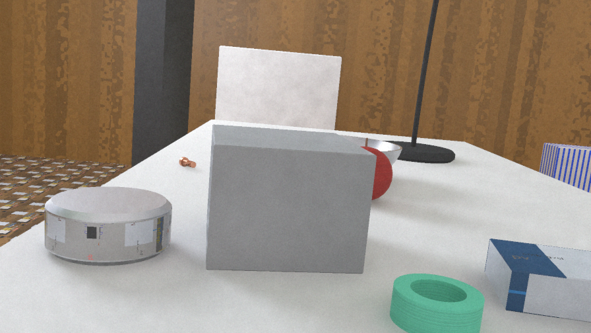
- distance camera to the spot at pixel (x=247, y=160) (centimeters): 34.8
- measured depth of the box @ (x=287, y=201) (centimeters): 35.7
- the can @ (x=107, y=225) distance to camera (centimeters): 34.0
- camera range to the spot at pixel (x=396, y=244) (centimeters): 45.0
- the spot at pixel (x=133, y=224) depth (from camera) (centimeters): 34.8
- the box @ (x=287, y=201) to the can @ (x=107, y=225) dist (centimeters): 11.7
